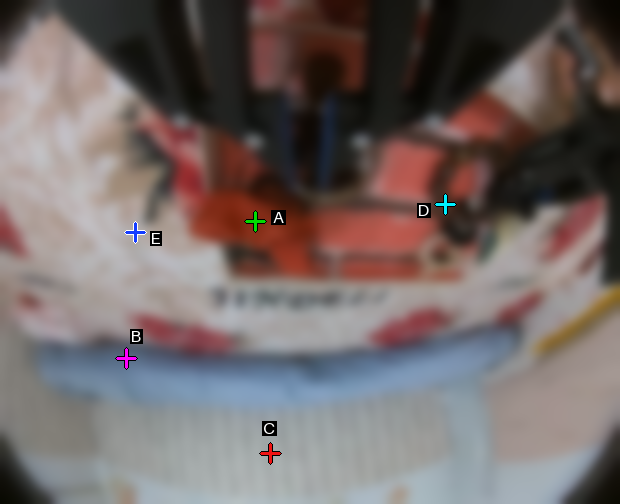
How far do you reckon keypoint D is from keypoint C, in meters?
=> 1.097
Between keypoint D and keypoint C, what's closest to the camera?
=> keypoint D
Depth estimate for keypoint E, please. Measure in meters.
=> 0.210
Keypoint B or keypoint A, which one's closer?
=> keypoint A
